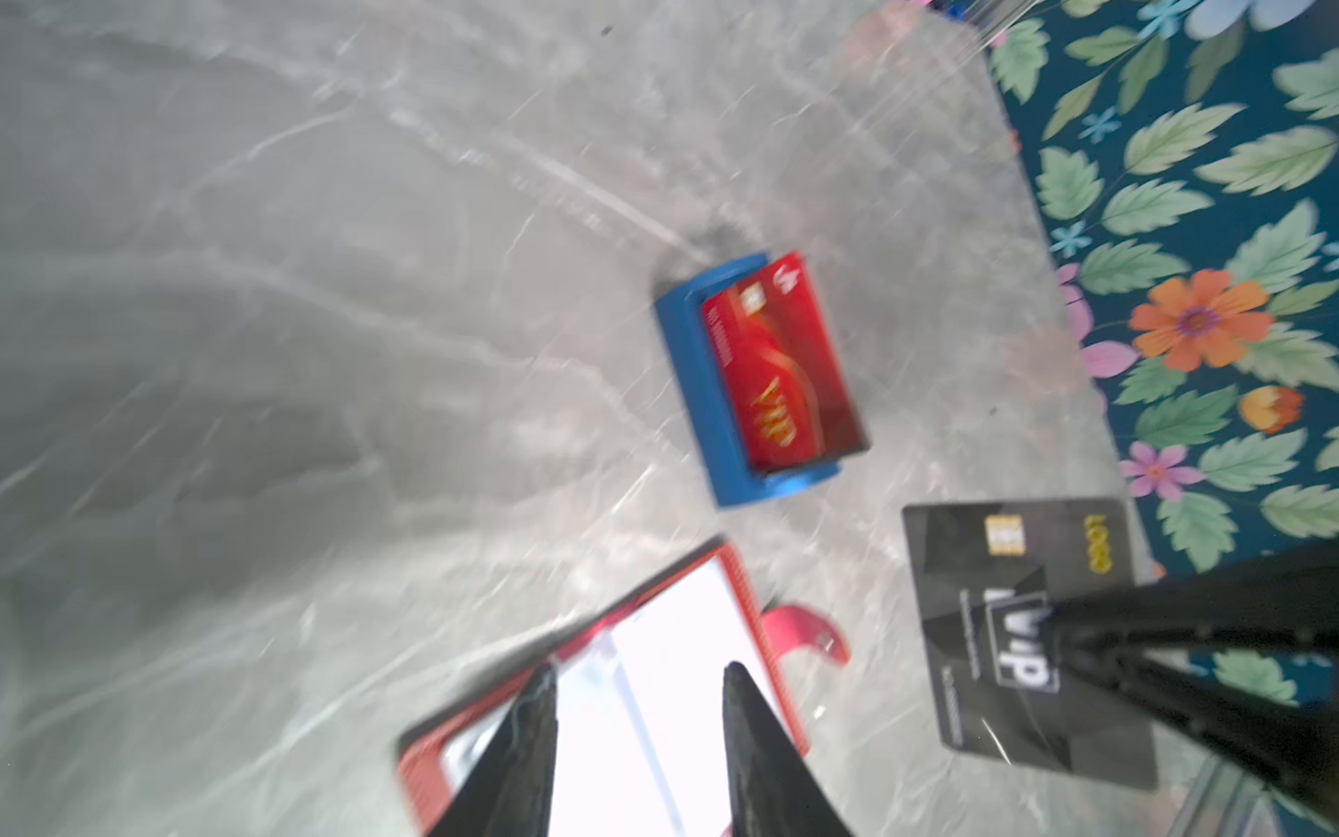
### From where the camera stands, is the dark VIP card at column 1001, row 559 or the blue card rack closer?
dark VIP card

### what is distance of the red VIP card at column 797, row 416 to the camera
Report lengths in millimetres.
214

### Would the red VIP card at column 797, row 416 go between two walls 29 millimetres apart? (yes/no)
No.

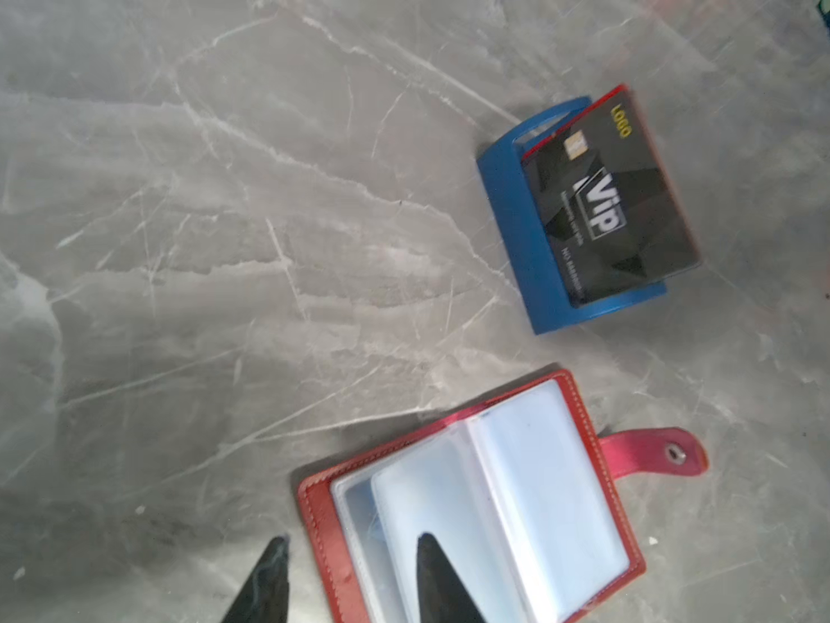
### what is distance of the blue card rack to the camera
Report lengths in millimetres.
205

